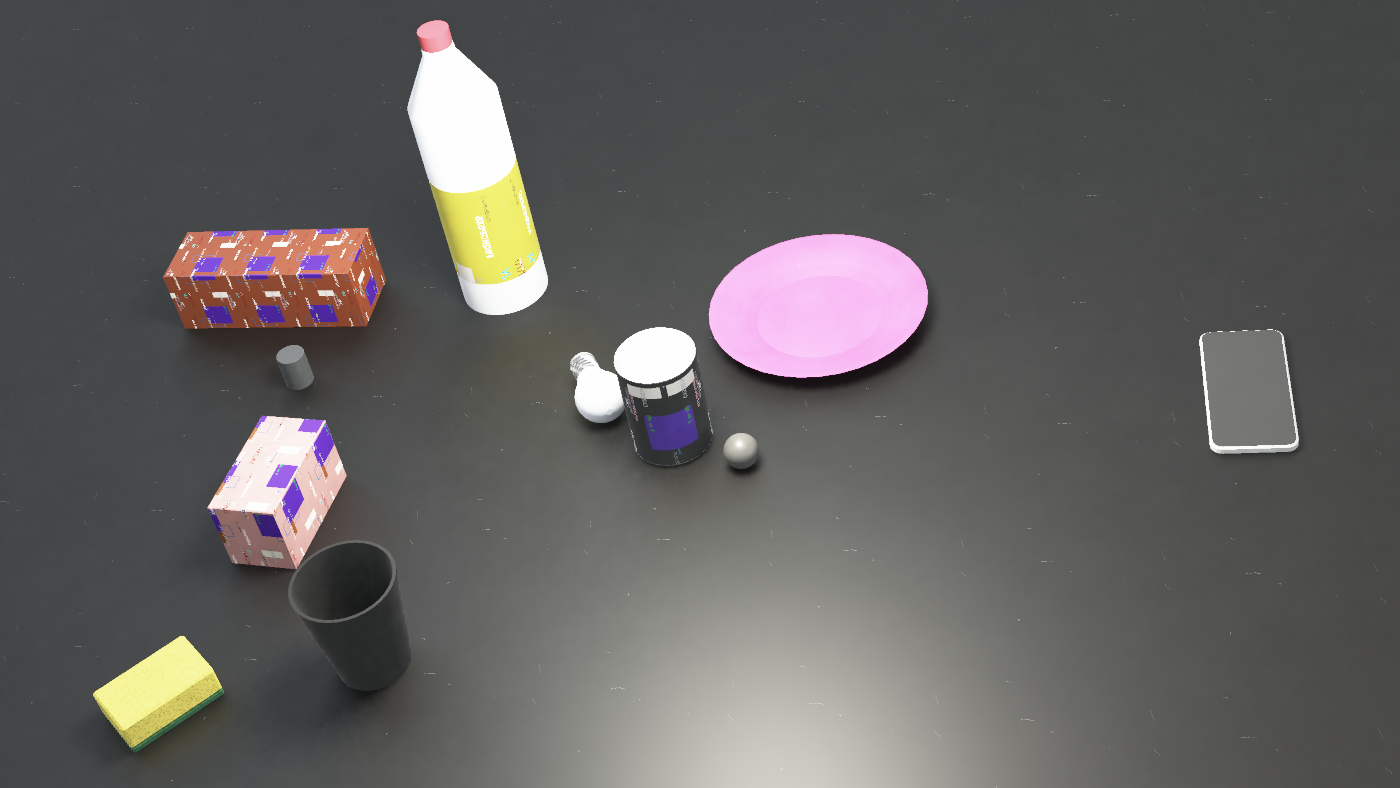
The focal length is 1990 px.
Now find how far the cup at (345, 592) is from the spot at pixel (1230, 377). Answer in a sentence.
The direct distance between the spot at pixel (1230, 377) and the cup at (345, 592) works out to 0.80 m.
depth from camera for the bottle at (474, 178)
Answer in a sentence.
The bottle at (474, 178) lies at roughly 1.90 m from the camera.
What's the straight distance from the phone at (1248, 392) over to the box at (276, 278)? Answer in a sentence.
Taking depth into account, the phone at (1248, 392) and the box at (276, 278) are 0.95 m apart.
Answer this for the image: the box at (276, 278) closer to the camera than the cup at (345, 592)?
no
